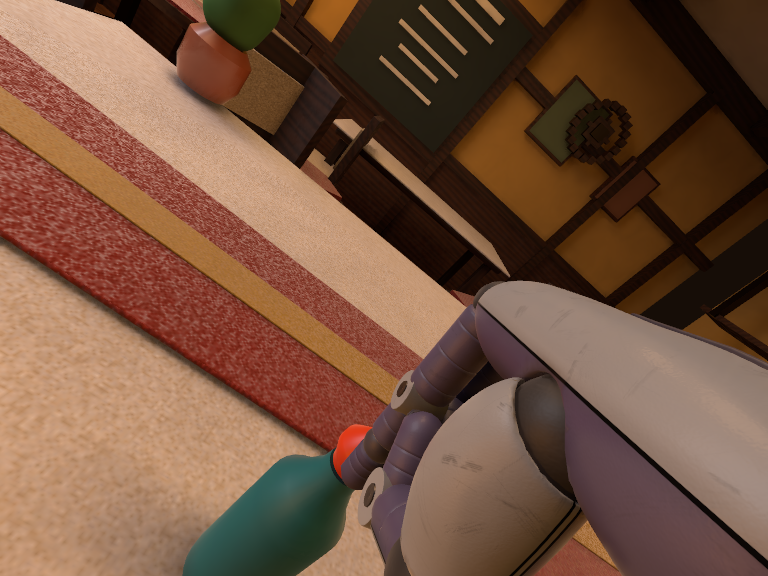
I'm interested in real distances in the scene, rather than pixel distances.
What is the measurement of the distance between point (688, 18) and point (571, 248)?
2.10m

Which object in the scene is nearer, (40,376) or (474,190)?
(40,376)

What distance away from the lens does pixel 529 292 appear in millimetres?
108

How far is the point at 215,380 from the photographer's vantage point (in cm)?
45.2

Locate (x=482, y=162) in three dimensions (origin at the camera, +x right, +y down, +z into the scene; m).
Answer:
(0.990, -1.261, 3.851)

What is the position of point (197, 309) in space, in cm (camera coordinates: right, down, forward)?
(-24.2, 2.8, 49.7)

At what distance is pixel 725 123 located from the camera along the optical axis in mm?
3542

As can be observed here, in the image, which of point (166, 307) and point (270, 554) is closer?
point (270, 554)

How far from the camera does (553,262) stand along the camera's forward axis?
4.13 meters

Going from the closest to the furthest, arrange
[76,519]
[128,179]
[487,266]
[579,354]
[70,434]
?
[579,354]
[76,519]
[70,434]
[128,179]
[487,266]

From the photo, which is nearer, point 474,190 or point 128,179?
point 128,179

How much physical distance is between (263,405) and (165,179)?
0.45 m

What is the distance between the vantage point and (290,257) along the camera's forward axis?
30.03 inches

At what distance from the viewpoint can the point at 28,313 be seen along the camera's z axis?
365 millimetres

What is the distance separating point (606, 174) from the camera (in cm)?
380.2

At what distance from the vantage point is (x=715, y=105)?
3.49 m

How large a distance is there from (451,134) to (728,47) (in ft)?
7.53

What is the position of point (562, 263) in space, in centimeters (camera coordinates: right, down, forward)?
(192.0, -26.4, 412.3)

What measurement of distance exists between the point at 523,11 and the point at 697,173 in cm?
228.8

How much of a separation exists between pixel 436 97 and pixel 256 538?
3.87m

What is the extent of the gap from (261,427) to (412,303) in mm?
671

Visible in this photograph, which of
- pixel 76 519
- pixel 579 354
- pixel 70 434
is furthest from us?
pixel 70 434

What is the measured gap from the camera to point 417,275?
1290 mm
